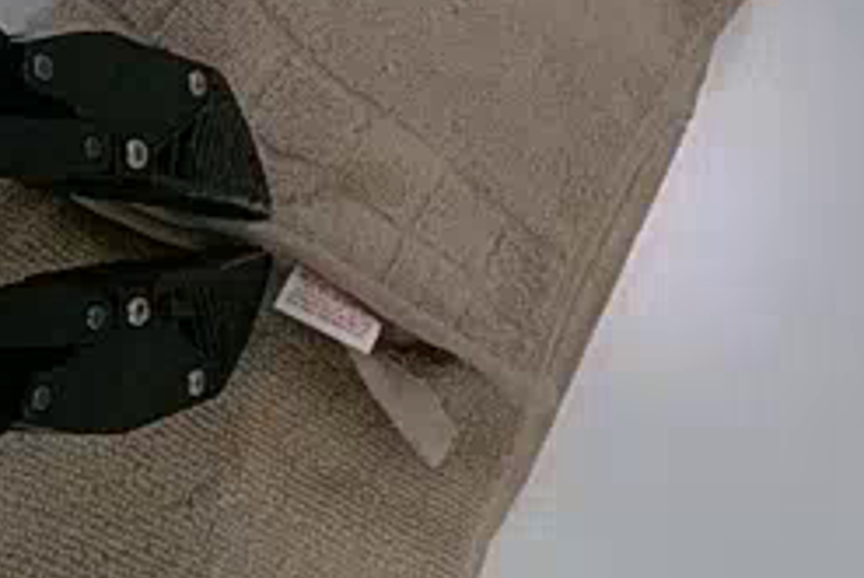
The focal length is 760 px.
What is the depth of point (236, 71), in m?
0.215
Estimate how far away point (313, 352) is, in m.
0.217
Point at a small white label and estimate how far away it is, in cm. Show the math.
Position in the image: (309, 299)
Edges: (284, 286), (375, 331)
Apparent size = sqrt((375 - 284)^2 + (331 - 286)^2) = 102 px
Actual size ≈ 2.8 cm
Distance from the camera = focal length * actual size / apparent size = 760 * 2.8 / 102 = 20.9 cm
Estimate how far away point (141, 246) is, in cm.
20.0
